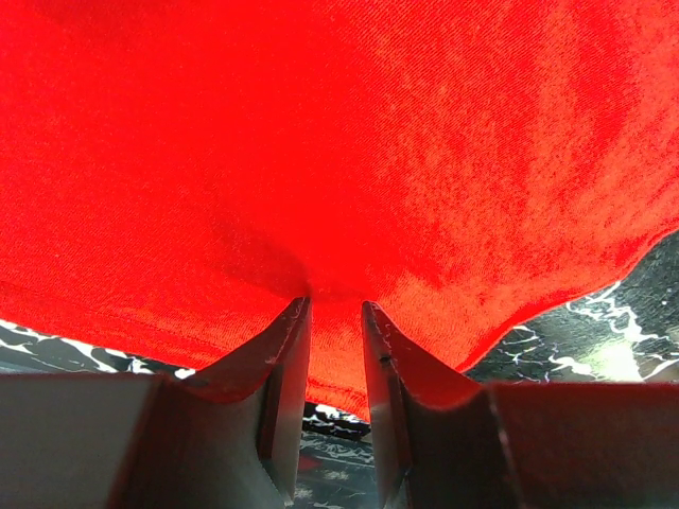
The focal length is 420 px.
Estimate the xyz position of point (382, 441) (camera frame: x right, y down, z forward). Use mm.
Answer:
(9, 41, 93)

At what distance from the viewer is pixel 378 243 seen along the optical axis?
0.450ft

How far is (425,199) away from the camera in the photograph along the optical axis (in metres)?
0.12

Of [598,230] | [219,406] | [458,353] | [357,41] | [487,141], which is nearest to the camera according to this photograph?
[219,406]

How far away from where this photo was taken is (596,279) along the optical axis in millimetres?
150

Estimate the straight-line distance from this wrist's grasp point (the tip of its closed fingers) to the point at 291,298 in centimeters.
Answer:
1.8

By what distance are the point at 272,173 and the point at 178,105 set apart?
2.9 cm

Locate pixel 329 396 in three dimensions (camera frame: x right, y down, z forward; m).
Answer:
(-0.006, 0.070, 0.209)

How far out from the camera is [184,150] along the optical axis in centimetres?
10.8

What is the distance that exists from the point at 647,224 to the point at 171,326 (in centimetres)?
17.7

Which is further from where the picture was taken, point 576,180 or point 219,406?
point 576,180

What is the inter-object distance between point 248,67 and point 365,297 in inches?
3.62

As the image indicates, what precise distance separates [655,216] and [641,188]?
0.02 m

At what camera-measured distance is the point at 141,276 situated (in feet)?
0.46

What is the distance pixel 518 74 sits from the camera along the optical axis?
9.8cm

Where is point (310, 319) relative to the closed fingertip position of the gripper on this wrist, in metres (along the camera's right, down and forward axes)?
(-0.009, 0.003, 0.002)

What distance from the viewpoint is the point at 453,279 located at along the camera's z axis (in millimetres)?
151

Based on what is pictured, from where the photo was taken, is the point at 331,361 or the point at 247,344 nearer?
the point at 247,344

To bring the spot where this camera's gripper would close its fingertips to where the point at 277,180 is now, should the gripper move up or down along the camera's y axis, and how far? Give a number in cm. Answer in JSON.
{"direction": "up", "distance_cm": 4.1}

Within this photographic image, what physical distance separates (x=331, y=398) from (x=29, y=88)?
0.569 ft

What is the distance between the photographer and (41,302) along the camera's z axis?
147 millimetres

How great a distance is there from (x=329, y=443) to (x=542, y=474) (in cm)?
22.9

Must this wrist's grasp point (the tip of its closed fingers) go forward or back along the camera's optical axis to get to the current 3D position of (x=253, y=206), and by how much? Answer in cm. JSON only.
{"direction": "back", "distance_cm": 2.6}

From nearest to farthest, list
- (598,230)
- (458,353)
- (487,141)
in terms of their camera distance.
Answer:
(487,141) < (598,230) < (458,353)

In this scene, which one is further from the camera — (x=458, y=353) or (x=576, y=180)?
(x=458, y=353)

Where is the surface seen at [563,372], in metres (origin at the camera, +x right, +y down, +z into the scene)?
(0.118, 0.061, 0.217)

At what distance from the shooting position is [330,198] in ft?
0.40
